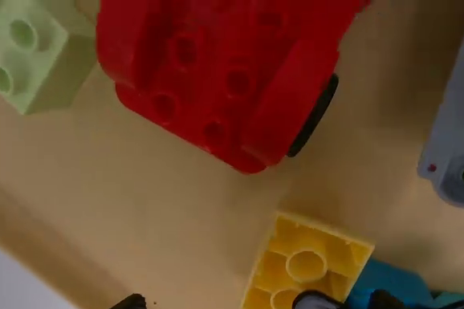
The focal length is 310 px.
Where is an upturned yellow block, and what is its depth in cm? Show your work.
Pixel: (266, 293)
Endpoints: (256, 264), (344, 300)
Apparent size = √((344 − 256)² + (300 − 264)²) = 95 px
True size ≈ 3.2 cm
Depth = focal length × true size / apparent size = 310 × 3.2 / 95 = 10.4 cm
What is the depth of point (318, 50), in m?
0.075
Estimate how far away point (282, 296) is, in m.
0.110
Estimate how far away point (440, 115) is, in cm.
7.7
